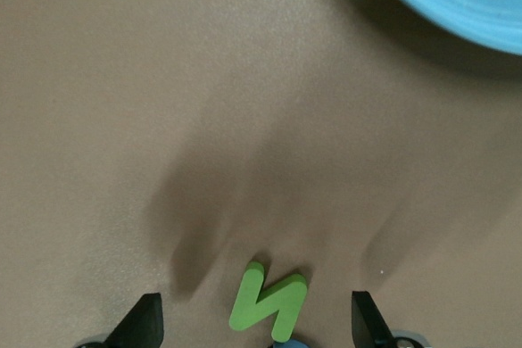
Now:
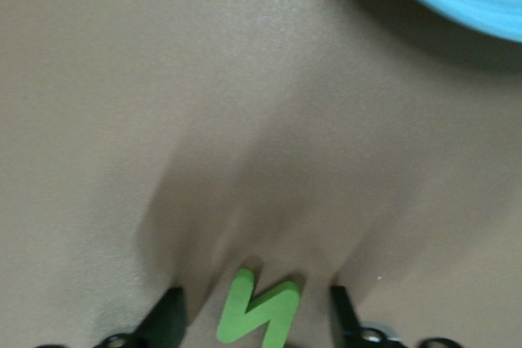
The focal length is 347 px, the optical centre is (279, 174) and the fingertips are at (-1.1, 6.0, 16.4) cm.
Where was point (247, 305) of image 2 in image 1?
[257, 296]
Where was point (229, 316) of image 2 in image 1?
[241, 306]
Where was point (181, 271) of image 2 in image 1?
[195, 263]
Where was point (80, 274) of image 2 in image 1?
[103, 265]
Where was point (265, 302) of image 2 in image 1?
[274, 294]
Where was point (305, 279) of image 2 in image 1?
[312, 272]
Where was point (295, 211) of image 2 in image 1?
[304, 209]
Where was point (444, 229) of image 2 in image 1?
[444, 227]
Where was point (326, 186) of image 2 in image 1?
[332, 185]
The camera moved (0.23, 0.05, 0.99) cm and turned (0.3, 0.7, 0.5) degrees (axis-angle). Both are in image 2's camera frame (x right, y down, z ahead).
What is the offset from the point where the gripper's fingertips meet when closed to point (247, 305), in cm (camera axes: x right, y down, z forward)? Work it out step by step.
Same point in image 1: (257, 296)
Lens distortion: small
Corrected for the turn = (257, 296) rotated by (-0.3, -0.7, -0.5) degrees = (254, 298)
Parallax in x = 254 - 247 = 7 px, too small to triangulate
Depth ≈ 15.1 cm
Right of the camera = (x - centre x) · depth / focal length = (247 - 279) · 15.1 / 347 = -1.4 cm
Down from the camera = (y - centre y) · depth / focal length = (305 - 174) · 15.1 / 347 = 5.7 cm
From the fingertips = (right, down, depth) - fingertips = (-1.4, 5.7, 15.1) - (-1.1, 6.0, 16.4) = (-0.3, -0.3, -1.3) cm
Would the fingertips close on that exact spot? yes
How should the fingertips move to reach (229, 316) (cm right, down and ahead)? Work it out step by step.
Same point in image 1: (241, 306)
Lens distortion: small
Corrected for the turn = (241, 306) rotated by (-0.3, -0.7, -0.5) degrees = (238, 309)
Parallax in x = 238 - 229 = 9 px, too small to triangulate
Depth ≈ 14.6 cm
Right of the camera = (x - centre x) · depth / focal length = (229 - 279) · 14.6 / 347 = -2.1 cm
Down from the camera = (y - centre y) · depth / focal length = (316 - 174) · 14.6 / 347 = 6.0 cm
From the fingertips = (right, down, depth) - fingertips = (-2.1, 6.0, 14.6) - (-1.1, 6.0, 16.4) = (-1.0, 0.0, -1.8) cm
Would the fingertips close on that exact spot? yes
